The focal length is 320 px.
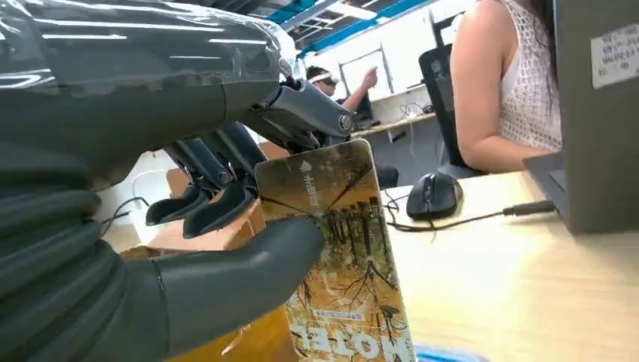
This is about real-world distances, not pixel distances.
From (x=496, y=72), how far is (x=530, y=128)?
0.316ft

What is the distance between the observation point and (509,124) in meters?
0.49

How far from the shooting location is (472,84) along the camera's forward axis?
477mm

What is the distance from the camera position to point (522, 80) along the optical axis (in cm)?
45.4

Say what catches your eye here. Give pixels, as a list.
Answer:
- card [339,257]

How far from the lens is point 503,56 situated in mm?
459

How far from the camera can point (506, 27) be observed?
446 mm

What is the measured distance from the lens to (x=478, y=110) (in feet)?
1.58

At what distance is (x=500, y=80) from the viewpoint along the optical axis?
0.47m

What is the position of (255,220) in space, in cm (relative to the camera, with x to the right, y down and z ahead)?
(-4.2, 2.3, 19.6)

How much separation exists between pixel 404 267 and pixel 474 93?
0.33 meters

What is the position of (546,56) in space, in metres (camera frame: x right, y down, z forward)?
(0.311, -0.177, 0.448)

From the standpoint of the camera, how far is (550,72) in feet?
1.48
